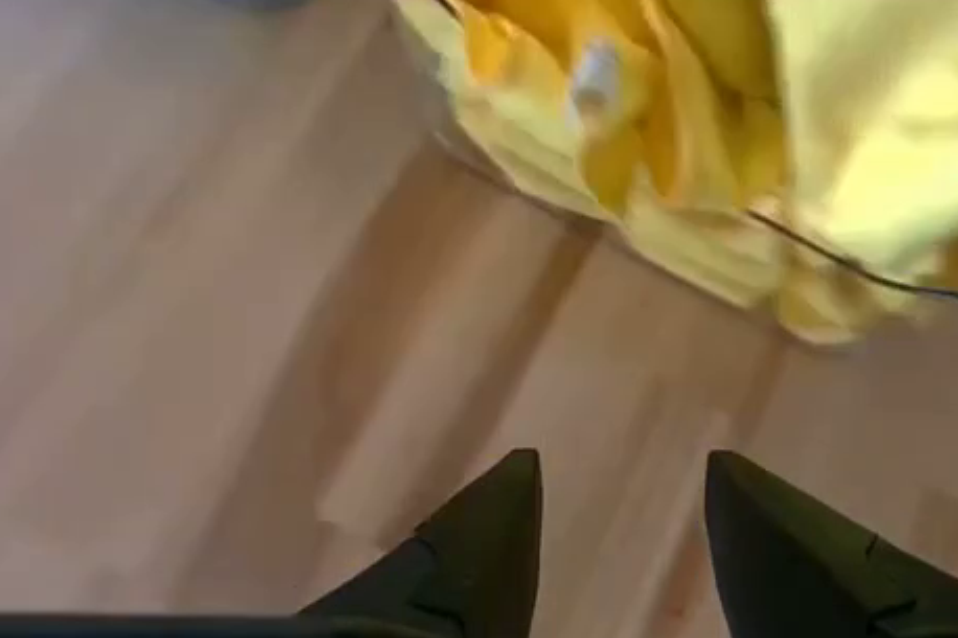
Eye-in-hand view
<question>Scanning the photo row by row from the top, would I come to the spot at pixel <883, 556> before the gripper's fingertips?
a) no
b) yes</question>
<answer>a)</answer>
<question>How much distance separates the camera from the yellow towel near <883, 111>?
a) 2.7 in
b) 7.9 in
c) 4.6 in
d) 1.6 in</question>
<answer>b)</answer>
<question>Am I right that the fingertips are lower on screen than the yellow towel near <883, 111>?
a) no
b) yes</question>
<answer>b)</answer>
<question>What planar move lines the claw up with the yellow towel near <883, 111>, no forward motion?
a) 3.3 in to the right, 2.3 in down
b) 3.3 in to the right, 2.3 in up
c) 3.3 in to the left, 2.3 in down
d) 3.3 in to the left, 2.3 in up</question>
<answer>b)</answer>
